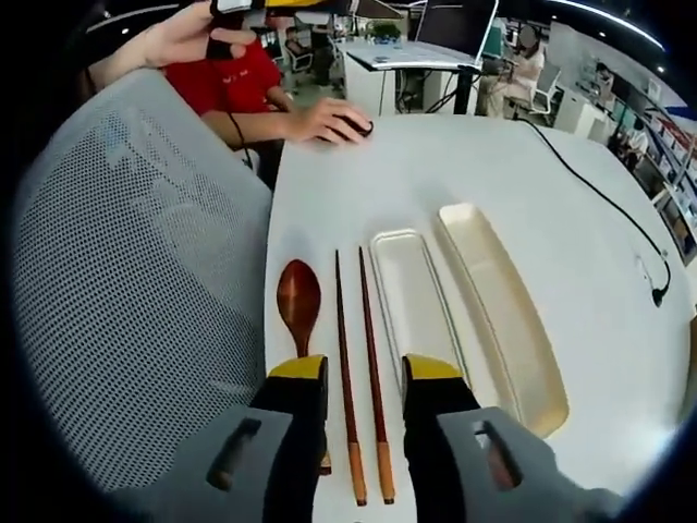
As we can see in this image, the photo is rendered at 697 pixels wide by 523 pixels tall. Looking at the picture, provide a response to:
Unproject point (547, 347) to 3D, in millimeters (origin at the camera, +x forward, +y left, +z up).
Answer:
(141, -165, -82)

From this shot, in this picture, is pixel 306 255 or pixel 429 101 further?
pixel 429 101

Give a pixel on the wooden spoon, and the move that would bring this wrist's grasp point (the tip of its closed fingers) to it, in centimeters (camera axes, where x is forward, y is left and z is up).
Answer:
(298, 300), offset (6.0, 6.3, 1.7)

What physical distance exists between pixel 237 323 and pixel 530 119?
3.85 meters

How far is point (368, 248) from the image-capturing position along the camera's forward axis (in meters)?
0.23

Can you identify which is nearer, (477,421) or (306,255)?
(477,421)

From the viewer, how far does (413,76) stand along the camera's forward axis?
1.99m

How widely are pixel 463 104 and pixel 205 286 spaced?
788 mm

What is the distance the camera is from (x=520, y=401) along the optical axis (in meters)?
0.13

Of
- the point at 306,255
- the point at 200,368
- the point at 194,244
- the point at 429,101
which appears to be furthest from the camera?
the point at 429,101

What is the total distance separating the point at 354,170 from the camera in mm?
303

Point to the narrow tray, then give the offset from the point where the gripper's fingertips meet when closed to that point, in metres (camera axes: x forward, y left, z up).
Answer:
(412, 294), offset (0.068, -0.034, 0.020)

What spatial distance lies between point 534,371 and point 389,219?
0.21m

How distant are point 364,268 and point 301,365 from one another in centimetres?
12.8

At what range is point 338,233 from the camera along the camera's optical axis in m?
0.24

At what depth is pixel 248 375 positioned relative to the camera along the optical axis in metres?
0.17

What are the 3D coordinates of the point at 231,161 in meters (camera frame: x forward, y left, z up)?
(0.230, 0.155, 0.111)

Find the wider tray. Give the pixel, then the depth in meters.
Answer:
[508,316], 0.171 meters

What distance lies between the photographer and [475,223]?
0.747 ft

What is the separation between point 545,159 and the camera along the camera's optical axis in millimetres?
322
